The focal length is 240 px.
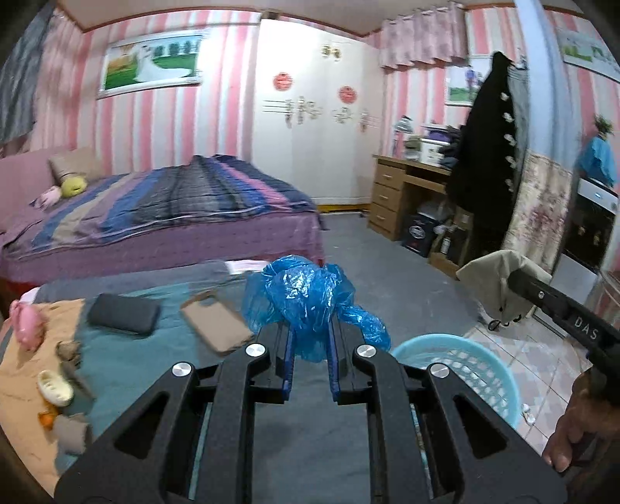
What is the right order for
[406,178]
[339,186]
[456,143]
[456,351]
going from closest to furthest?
[456,351], [456,143], [406,178], [339,186]

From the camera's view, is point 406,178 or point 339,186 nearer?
point 406,178

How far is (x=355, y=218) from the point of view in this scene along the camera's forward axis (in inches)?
103.64

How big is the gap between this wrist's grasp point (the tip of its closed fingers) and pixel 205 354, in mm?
252

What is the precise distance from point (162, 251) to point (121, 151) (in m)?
2.218

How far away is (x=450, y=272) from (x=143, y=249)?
186.5 cm

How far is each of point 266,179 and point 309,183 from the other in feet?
3.765

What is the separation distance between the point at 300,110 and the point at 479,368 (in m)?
2.444

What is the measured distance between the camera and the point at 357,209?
287.4cm

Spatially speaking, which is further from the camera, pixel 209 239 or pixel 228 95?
pixel 228 95

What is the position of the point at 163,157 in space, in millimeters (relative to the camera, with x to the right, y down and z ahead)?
(-1663, -1018, 2223)

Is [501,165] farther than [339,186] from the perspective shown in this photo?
No

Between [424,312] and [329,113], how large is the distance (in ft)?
6.967

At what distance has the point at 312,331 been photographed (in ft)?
0.315

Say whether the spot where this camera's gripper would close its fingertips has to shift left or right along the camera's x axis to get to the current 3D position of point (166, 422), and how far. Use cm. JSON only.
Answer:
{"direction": "left", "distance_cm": 3.5}

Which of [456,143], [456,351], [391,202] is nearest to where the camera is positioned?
[456,351]

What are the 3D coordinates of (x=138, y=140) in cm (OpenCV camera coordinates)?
(-193.7, -119.8, 199.1)

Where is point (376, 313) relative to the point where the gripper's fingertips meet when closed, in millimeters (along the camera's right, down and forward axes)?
(345, 309, 1040)

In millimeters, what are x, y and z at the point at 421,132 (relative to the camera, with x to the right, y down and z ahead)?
(1185, -1214, 2132)

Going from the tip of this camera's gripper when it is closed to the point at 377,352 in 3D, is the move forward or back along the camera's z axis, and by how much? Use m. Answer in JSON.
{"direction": "back", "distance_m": 0.059}

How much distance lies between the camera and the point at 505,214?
1032mm

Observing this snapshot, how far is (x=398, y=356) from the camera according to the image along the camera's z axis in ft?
1.051

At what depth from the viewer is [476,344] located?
323mm

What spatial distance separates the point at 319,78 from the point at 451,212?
72.41 inches

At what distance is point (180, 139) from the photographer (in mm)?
2232

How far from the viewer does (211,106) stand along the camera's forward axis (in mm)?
2223

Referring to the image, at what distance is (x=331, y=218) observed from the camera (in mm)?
2540
